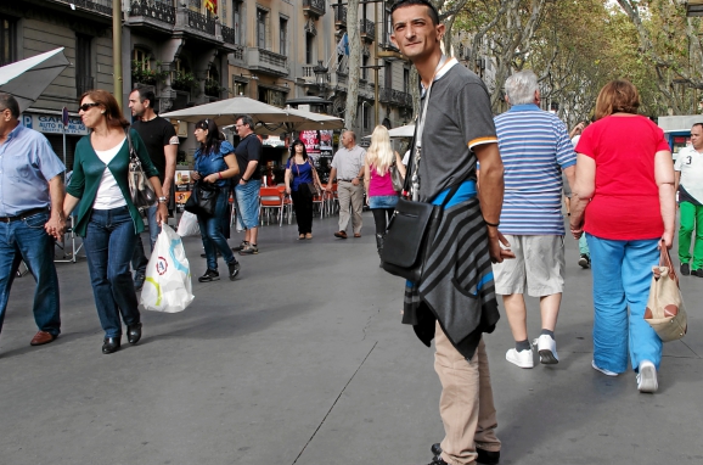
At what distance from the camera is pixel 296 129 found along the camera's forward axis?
22654 mm

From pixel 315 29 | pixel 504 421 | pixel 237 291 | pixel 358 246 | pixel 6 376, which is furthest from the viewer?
pixel 315 29

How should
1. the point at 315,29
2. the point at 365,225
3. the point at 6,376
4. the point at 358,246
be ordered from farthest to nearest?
the point at 315,29, the point at 365,225, the point at 358,246, the point at 6,376

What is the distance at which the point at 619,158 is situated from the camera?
4850 mm

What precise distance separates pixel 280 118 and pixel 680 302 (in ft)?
50.6

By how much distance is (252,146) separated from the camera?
38.7 feet

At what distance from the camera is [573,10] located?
41.1 m

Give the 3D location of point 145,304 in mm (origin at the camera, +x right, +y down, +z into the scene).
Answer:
(-1458, 514, 6190)

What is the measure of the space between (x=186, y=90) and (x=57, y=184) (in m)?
27.8

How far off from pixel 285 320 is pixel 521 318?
2.31 m

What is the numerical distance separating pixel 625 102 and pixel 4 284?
4207 mm

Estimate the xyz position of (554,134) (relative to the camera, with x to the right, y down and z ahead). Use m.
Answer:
(1.30, -0.63, 5.46)

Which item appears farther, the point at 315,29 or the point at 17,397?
the point at 315,29

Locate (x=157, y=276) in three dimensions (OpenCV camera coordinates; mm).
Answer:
(-1389, 319, 6261)

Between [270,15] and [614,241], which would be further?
[270,15]

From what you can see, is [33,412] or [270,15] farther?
[270,15]

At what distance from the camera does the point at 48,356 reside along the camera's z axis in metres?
5.90

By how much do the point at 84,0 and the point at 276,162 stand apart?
8062mm

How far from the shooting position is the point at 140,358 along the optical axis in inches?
228

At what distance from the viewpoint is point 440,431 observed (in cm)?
406

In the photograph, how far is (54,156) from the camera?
20.2 feet

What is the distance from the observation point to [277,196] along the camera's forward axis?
58.1 ft

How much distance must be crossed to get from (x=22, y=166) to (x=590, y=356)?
407cm
